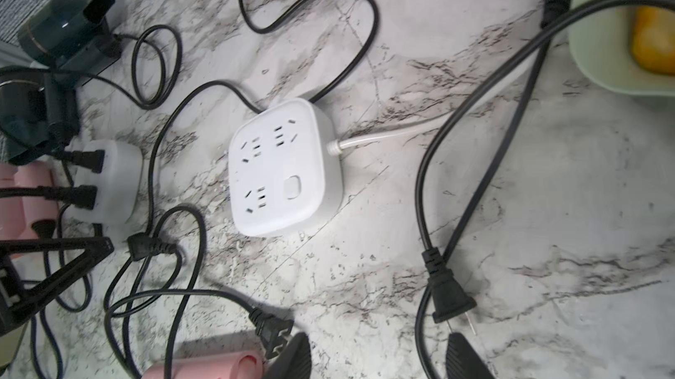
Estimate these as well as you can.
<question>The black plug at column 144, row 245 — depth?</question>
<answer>30.5 cm</answer>
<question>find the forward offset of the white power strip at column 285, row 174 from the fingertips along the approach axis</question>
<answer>14.3 cm</answer>
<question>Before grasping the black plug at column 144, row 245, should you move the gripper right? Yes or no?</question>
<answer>No</answer>
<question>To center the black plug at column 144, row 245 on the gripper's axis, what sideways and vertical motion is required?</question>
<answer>Left by 25.9 cm; down by 9.6 cm</answer>
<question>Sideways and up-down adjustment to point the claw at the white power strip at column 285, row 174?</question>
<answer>Left by 7.6 cm; up by 0.1 cm</answer>
